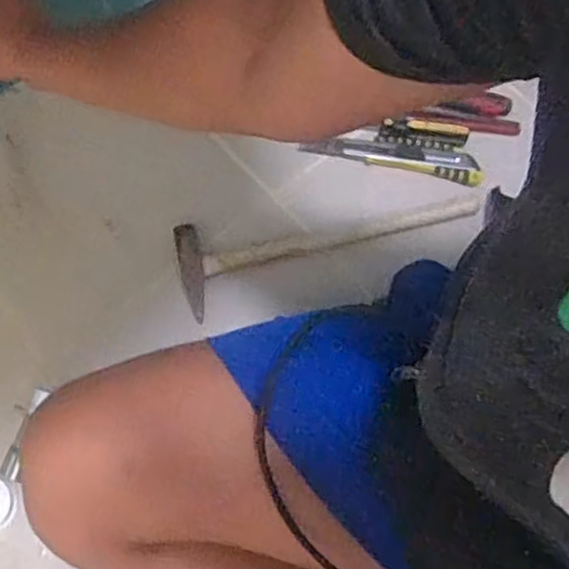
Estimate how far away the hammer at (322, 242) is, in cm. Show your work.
Opposite edges: (173, 238), (480, 209)
Actual span parallel to the image plane ~ 32.0 cm
Span in pixels = sqrt((480 - 173)**2 + (238 - 209)**2) = 308 px
Focal length ~ 700 px
Depth = focal length * actual span / span in pixels = 700 * 32.0 / 308 = 72.7 cm
